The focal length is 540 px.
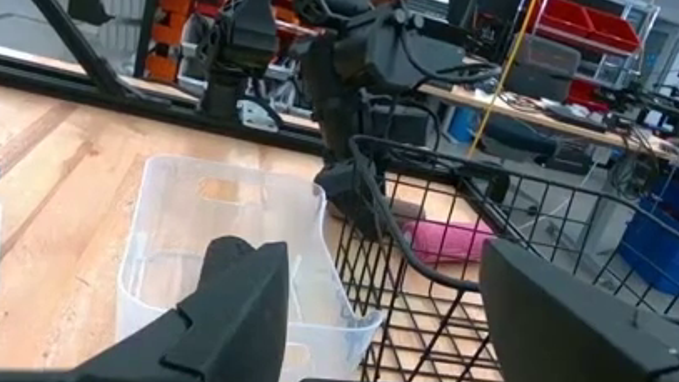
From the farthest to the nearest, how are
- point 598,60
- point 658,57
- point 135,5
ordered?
point 658,57, point 598,60, point 135,5

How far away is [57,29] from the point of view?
0.675m

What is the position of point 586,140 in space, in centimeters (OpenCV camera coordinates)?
(115.7, -23.7, 253.4)

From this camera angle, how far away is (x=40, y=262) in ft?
1.268

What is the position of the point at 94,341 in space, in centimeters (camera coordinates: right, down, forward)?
(-15.2, 9.3, 33.3)

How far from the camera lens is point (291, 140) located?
2.551ft

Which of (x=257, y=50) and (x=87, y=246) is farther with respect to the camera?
(x=257, y=50)

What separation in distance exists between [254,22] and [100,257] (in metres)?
0.372

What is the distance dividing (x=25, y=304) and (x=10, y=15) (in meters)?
3.907

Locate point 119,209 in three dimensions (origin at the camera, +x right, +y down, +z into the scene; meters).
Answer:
(-0.201, 0.016, 0.488)

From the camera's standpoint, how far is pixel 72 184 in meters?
0.506

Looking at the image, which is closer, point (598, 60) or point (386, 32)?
point (386, 32)

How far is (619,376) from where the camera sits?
63 mm

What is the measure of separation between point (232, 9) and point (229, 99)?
12.6cm

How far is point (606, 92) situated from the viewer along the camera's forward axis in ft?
10.775

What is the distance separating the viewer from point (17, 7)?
3.667m

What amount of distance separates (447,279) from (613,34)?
4065mm

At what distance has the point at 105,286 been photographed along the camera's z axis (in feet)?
1.262

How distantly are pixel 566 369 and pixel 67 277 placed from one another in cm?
38.0

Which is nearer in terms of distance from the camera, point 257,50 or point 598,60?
point 257,50

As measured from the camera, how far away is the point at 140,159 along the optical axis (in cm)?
60.4

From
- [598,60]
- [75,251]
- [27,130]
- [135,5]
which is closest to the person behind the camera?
[75,251]

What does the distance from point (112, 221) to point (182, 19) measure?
2.268 metres
